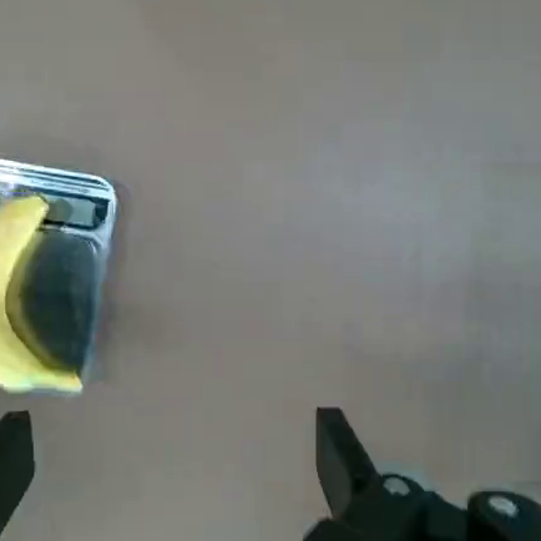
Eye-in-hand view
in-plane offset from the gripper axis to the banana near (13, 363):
15.3cm to the left; 7.4cm down
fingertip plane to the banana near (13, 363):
23.9cm
